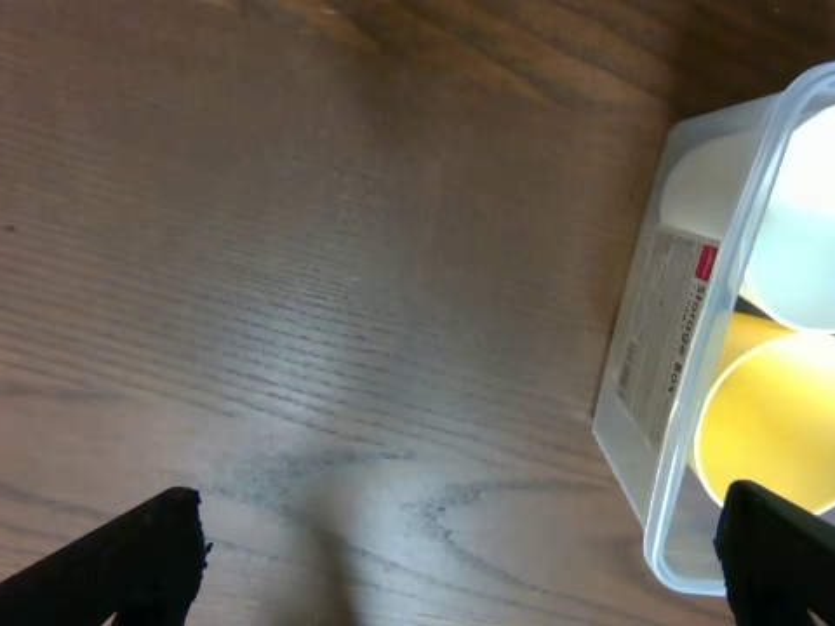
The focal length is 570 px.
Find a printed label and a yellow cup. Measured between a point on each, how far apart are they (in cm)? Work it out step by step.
Printed label: at (679, 254), depth ≈ 22.0 cm
Yellow cup: at (795, 418), depth ≈ 23.9 cm
Difference in the image plane ≈ 8.9 cm
Depth difference = 23.9 - 22.0 = 1.9 cm
Distance = sqrt(difference in the image plane^2 + depth difference^2) = sqrt(8.9^2 + 1.9^2) = 9.1 cm
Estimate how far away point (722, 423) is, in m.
0.24
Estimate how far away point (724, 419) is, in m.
0.25
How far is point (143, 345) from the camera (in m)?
0.26
